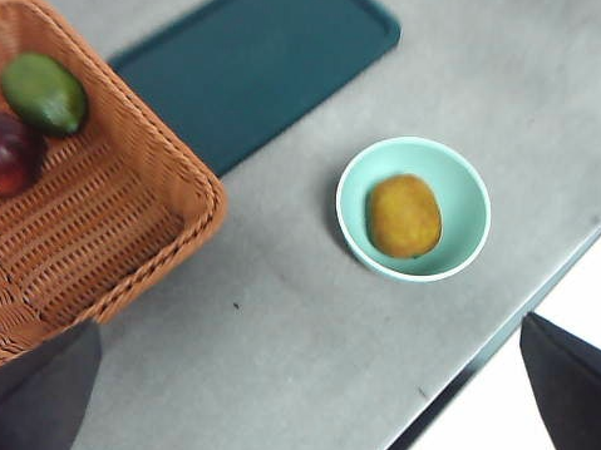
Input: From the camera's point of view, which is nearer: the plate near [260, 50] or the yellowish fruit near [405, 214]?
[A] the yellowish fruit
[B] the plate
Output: [A]
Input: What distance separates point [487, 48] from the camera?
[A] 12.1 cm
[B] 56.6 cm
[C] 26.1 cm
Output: [B]
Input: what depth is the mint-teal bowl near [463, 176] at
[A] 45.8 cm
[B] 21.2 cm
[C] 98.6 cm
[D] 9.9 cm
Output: [A]
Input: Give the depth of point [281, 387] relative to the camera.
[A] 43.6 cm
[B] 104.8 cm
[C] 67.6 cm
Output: [A]
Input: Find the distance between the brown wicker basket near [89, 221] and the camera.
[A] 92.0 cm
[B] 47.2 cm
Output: [B]
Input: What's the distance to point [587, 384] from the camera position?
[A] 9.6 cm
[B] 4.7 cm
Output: [A]
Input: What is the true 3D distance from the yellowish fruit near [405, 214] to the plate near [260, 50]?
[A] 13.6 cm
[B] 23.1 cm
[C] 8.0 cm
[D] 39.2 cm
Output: [B]
